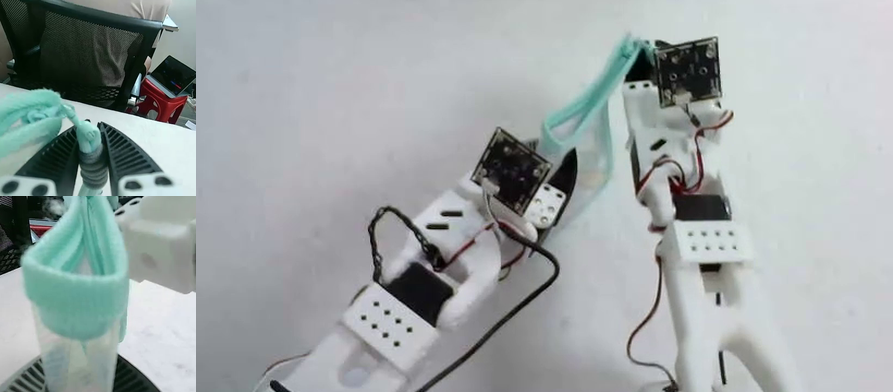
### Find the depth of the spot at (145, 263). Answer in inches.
5.1 inches

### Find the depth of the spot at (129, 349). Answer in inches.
12.5 inches

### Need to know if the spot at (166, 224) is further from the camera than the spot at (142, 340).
no

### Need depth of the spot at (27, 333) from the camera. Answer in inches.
13.8 inches

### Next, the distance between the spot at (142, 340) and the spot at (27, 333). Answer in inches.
5.9 inches

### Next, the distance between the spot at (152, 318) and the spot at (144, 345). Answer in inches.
1.9 inches

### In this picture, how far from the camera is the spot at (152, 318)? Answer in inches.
14.0 inches

